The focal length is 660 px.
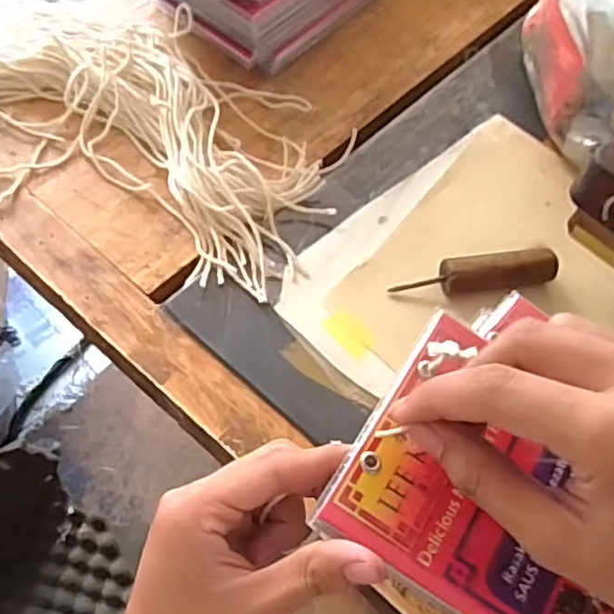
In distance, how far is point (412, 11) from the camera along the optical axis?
21.81 inches

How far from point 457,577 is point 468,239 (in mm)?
236

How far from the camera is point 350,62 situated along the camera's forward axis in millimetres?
513

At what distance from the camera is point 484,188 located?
45.0cm

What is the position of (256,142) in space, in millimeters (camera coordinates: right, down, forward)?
(-35, -102, 458)

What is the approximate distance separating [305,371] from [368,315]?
0.171ft

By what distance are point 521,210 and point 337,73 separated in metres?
0.167

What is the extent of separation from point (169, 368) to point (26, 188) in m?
0.155

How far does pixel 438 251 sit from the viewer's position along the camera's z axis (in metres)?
0.417

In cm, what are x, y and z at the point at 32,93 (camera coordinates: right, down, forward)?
(-18.3, -13.4, 45.7)

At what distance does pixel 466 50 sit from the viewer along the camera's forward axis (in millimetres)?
535

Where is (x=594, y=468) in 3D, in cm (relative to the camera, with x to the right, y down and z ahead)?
(8.1, 4.8, 18.6)

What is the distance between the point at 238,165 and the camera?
16.07 inches

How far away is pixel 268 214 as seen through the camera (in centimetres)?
41.0

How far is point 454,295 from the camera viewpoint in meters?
0.392

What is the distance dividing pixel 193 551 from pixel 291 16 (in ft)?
1.219

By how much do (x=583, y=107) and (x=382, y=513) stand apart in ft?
1.068

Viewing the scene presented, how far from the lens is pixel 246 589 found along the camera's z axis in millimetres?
232
